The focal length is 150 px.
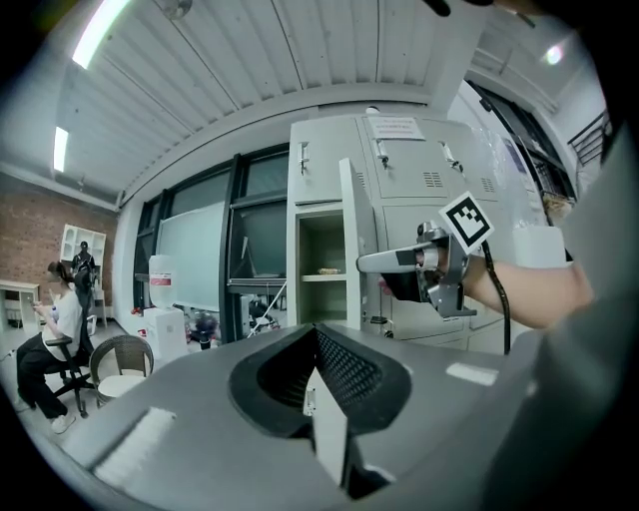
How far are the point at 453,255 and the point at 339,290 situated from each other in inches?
27.21

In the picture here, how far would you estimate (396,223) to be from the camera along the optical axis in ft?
1.42

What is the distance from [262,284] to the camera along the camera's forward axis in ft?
4.00

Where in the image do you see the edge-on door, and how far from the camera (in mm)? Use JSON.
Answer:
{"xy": [350, 240], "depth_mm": 228}

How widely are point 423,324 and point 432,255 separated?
35.3 centimetres

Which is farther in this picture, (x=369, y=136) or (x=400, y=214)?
(x=369, y=136)

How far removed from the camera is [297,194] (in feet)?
1.59

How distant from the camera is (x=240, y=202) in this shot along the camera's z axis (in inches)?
53.91

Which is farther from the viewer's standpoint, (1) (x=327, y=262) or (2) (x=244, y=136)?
(2) (x=244, y=136)

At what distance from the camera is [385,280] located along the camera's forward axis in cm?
22.6

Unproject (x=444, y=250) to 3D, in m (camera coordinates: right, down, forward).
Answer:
(0.160, -0.006, 0.158)

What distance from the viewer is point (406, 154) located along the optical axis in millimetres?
453

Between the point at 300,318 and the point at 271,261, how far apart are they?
1.05m

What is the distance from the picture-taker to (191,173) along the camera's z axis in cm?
162.8

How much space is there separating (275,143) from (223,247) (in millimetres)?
1248

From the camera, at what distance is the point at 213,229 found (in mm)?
1500

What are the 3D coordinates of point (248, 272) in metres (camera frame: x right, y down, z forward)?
(-0.746, 0.196, 1.514)

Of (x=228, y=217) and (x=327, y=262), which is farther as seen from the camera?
(x=228, y=217)
